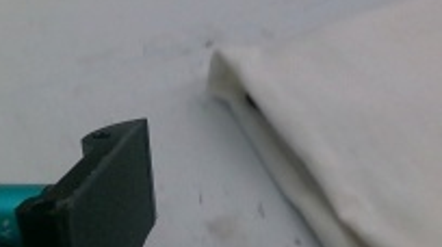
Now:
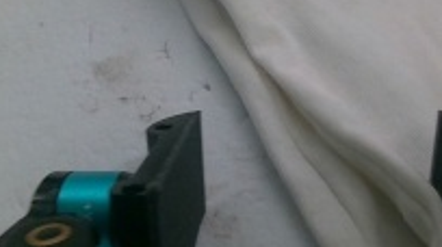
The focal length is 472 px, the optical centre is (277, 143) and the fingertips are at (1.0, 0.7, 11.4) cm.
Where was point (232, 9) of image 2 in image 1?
[322, 181]
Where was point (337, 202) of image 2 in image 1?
out of view
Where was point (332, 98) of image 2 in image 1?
out of view
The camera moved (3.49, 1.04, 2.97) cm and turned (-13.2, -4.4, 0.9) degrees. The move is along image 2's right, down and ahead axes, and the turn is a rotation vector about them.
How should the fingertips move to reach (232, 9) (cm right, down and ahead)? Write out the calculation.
Match in image 1: (322, 181)
Lens distortion: small
With the camera's turn undone = (322, 181) rotated by (13.2, 4.4, -0.9) degrees = (359, 70)
Shift in x = 359 - 232 = 127 px
Pixels from centre = 359 - 277 = 82 px
Depth = (focal length * move right - pixels from centre * move ahead) / shift = (472 * 3.49 - 82 * 2.97) / 127 = (1647.28 - 243.54) / 127 = 1403.74 / 127 = 11.1 cm
Right of the camera = (x - centre x) * depth / focal length = (232 - 277) * 11.1 / 472 = -1.1 cm
Down from the camera = (y - centre y) * depth / focal length = (9 - 143) * 11.1 / 472 = -3.2 cm
From the fingertips = (right, down, depth) - fingertips = (-1.1, -3.2, 11.1) - (1.0, 0.7, 11.4) = (-2.1, -3.9, -0.3) cm
If I closed now, would that point be between the fingertips? no
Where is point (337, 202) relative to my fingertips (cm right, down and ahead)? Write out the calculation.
Match in image 1: out of view, so can't triangulate
Estimated depth ~ 9.4 cm
Right of the camera = (x - centre x) * depth / focal length = (337 - 277) * 9.4 / 472 = 1.2 cm
Down from the camera = (y - centre y) * depth / focal length = (202 - 143) * 9.4 / 472 = 1.2 cm
From the fingertips = (right, down, depth) - fingertips = (1.2, 1.2, 9.4) - (1.0, 0.7, 11.4) = (0.2, 0.5, -2.0) cm
If I closed now, would that point be between the fingertips? yes
